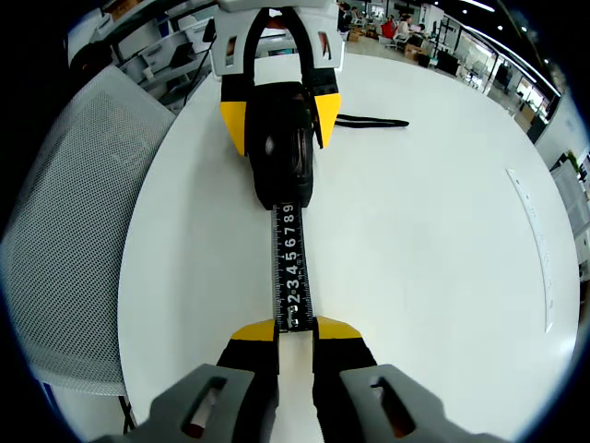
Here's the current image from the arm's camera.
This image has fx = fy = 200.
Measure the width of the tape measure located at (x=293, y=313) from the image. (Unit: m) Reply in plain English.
My estimate is 0.023 m.

